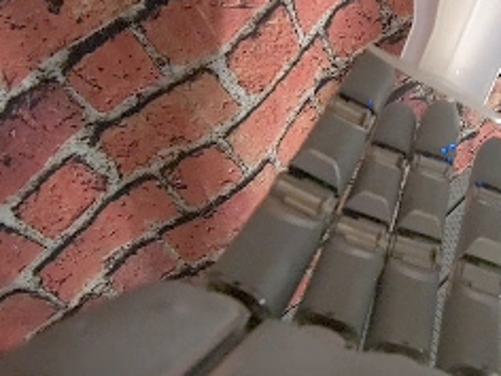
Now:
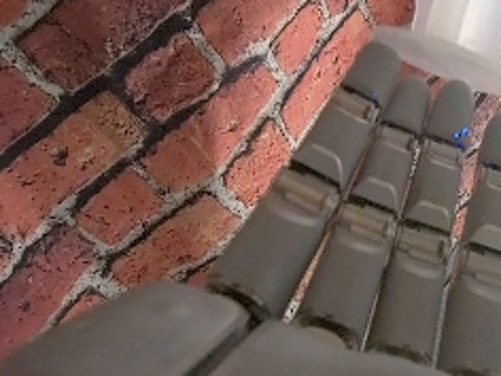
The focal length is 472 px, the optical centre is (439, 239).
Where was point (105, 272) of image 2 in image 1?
[93, 141]
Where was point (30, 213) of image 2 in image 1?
[18, 61]
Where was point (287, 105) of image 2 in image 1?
out of view
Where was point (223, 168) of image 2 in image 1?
[228, 47]
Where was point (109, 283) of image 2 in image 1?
[96, 153]
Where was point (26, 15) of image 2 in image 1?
out of view
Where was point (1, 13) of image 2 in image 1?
out of view
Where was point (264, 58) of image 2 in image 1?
out of view
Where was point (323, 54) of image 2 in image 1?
out of view
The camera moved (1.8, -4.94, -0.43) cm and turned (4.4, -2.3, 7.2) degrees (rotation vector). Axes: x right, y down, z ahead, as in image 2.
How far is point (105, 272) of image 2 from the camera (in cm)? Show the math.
Same point in image 1: (93, 141)
Lens distortion: small, but non-square pixels can throw off triangulation
Depth ~ 57.3 cm
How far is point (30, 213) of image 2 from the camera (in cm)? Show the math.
Same point in image 1: (18, 61)
Lens distortion: small, but non-square pixels can throw off triangulation
Depth ~ 50.5 cm
